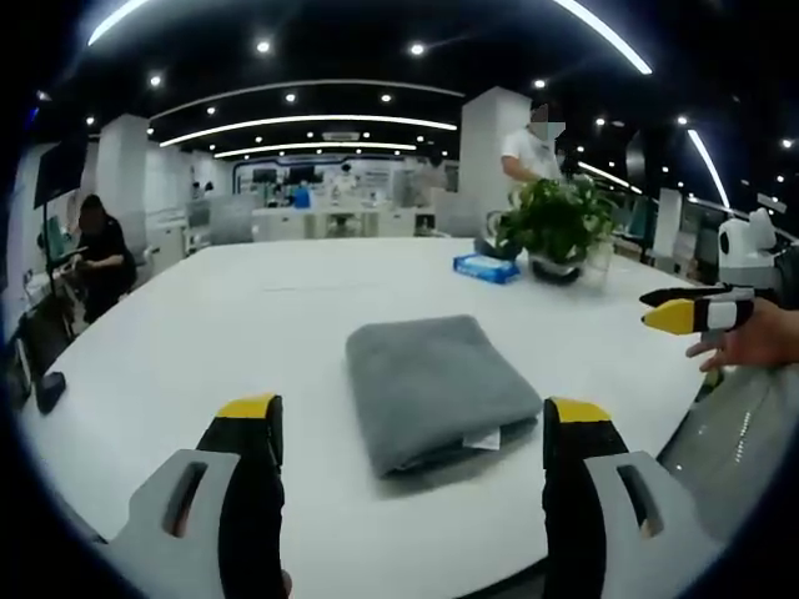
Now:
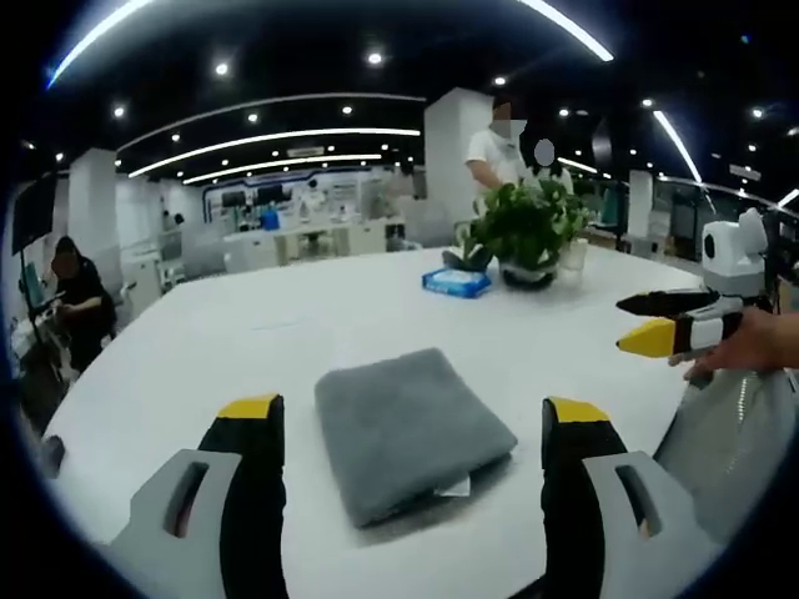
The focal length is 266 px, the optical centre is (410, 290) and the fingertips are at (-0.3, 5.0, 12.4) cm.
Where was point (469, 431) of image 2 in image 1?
[499, 390]
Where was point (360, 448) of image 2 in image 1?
[388, 397]
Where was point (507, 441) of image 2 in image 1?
[536, 404]
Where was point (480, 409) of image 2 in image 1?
[510, 372]
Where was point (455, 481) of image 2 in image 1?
[484, 434]
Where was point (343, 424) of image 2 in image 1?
[374, 374]
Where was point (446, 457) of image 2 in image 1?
[475, 412]
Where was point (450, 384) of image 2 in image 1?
[481, 348]
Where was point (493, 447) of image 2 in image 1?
[523, 407]
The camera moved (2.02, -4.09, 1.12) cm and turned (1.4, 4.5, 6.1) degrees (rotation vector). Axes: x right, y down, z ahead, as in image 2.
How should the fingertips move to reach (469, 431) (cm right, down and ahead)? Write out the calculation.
In image 1: (499, 390)
Lens distortion: too large to triangulate
Depth ≈ 22.3 cm
Right of the camera ≈ 5.7 cm
Down from the camera ≈ 13.4 cm
From the fingertips = (right, down, depth) - fingertips = (5.7, 13.4, 22.3) - (-0.3, 5.0, 12.4) = (6.0, 8.4, 9.9) cm
Between the fingers? no
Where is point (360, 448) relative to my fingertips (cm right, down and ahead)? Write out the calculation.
In image 1: (388, 397)
Lens distortion: too large to triangulate
Depth ≈ 20.4 cm
Right of the camera ≈ -4.5 cm
Down from the camera ≈ 14.1 cm
From the fingertips = (right, down, depth) - fingertips = (-4.5, 14.1, 20.4) - (-0.3, 5.0, 12.4) = (-4.2, 9.1, 8.0) cm
Between the fingers? no
